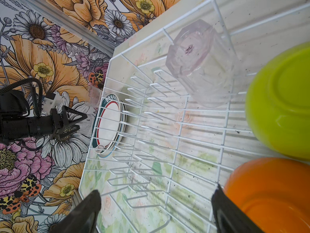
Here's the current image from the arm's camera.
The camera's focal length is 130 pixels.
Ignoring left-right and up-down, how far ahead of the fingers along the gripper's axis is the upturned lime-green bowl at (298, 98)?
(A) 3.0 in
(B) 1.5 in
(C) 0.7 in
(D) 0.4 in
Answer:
B
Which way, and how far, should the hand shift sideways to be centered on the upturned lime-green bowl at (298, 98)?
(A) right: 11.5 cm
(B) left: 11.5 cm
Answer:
A
